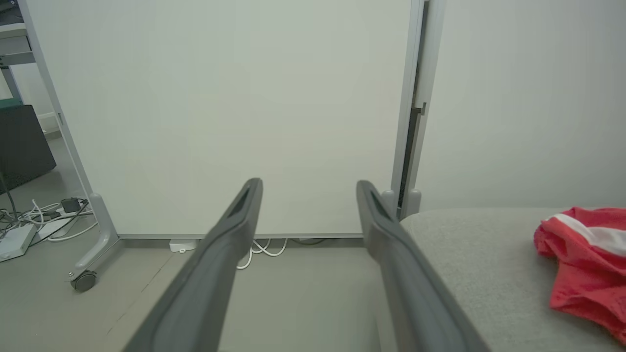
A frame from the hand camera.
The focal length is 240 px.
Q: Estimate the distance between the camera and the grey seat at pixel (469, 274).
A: Approximately 29.4 centimetres.
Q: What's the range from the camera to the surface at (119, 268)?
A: 78.6 centimetres from the camera.
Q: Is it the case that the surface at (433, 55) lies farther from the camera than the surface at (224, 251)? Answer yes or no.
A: Yes
